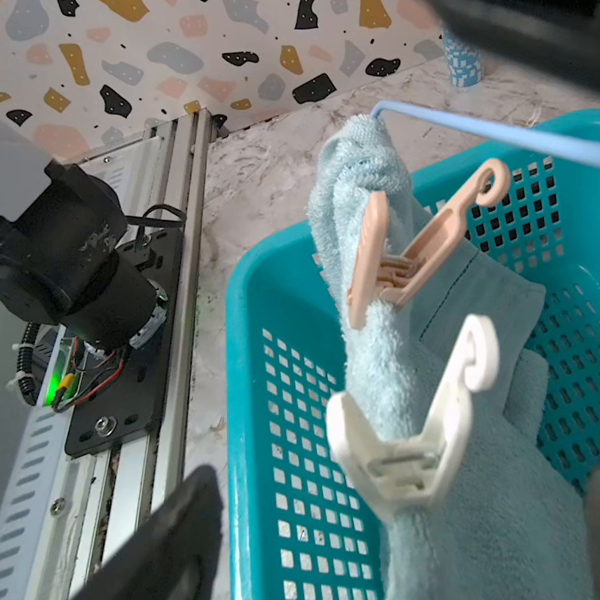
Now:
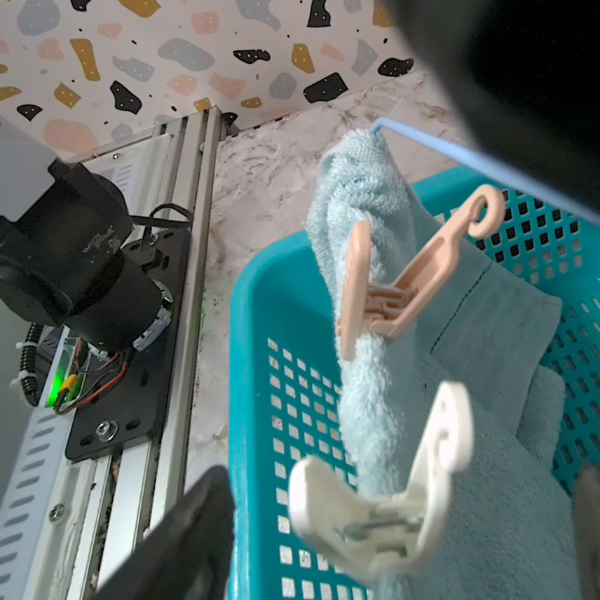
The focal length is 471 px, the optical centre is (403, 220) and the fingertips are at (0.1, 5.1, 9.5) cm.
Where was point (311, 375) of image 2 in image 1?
[305, 364]
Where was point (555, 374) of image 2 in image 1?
[539, 357]
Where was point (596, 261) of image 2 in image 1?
[577, 249]
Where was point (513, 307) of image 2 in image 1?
[499, 294]
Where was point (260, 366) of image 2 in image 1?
[256, 354]
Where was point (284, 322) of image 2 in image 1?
[278, 313]
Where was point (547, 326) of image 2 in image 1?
[531, 312]
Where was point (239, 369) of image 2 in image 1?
[235, 359]
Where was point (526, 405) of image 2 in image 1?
[511, 386]
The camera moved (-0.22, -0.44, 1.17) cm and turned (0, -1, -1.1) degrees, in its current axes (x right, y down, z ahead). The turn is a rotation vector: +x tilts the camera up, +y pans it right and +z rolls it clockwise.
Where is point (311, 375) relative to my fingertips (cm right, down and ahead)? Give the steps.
Match in image 1: (305, 364)
Lens distortion: small
Without the rotation = (305, 364) rotated by (0, 1, 1.1) degrees = (311, 362)
Parallax in y = 362 - 375 = -13 px
Pixels from centre = 362 - 220 = 142 px
Depth = (focal length × move down - pixels from centre × move ahead) / parallax = (471 × (-0.44) - 142 × 1.17) / (-13) = (-207.24 - 166.14) / (-13) = -373.38 / (-13) = 28.7 cm
Right of the camera ≈ -5.6 cm
Down from the camera ≈ 8.8 cm
From the fingertips = (right, down, depth) - fingertips = (-5.6, 8.8, 28.7) - (0.1, 5.1, 9.5) = (-5.7, 3.7, 19.2) cm
Would the fingertips close on that exact spot? no
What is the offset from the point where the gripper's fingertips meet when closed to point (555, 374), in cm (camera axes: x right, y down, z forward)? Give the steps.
Match in image 1: (539, 357)
Lens distortion: small, but non-square pixels can throw off triangulation
Estimated depth ≈ 29.0 cm
Right of the camera ≈ 9.3 cm
Down from the camera ≈ 8.9 cm
From the fingertips = (right, down, depth) - fingertips = (9.3, 8.9, 29.0) - (0.1, 5.1, 9.5) = (9.2, 3.8, 19.5) cm
Would the fingertips close on that exact spot? no
